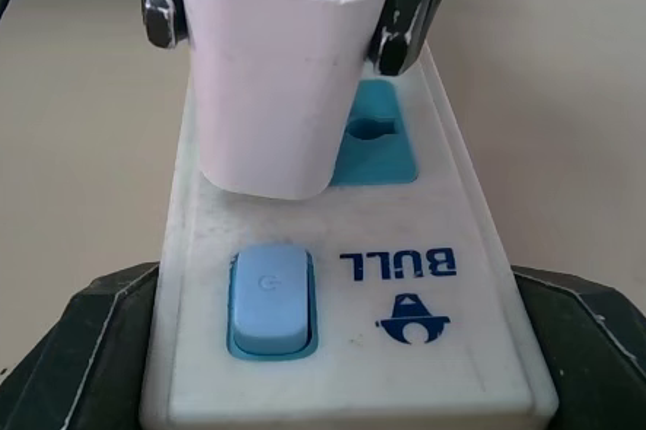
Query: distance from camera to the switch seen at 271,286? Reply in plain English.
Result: Estimated at 84 millimetres.
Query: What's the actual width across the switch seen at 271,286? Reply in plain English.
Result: I'd say 11 millimetres.
